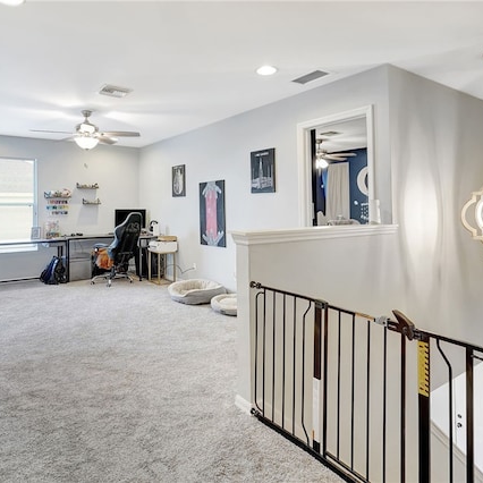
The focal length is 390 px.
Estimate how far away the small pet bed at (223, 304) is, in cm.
472.3
